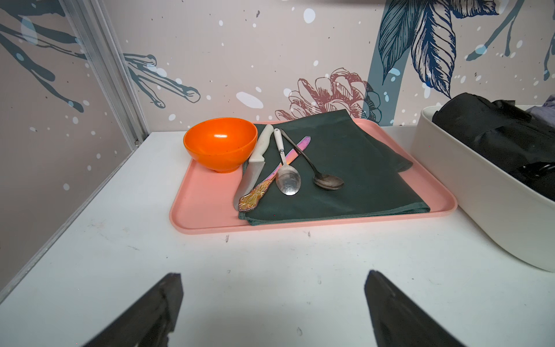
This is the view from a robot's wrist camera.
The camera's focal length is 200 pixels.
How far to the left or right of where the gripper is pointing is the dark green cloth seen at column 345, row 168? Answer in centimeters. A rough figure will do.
12 cm to the right
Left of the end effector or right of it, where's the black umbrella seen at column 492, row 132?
right
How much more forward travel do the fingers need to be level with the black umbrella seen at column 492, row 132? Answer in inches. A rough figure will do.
around 6 in
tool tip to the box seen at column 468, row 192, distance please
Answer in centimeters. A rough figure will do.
around 29 cm
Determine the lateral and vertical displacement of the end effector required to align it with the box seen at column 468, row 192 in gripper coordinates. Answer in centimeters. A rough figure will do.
25 cm to the right, then 5 cm down
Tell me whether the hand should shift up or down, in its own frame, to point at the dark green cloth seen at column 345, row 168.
down
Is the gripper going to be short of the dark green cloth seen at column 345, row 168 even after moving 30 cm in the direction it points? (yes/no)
no
